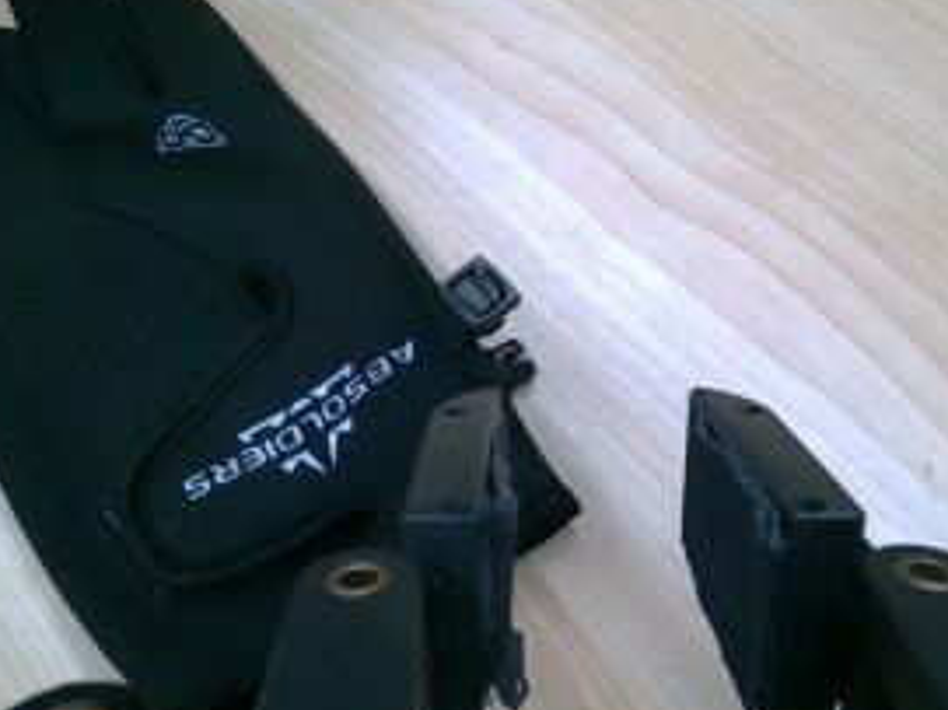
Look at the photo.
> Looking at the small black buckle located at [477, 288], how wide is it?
1.5 cm
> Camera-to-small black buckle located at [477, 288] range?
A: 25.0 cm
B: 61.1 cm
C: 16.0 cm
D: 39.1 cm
C
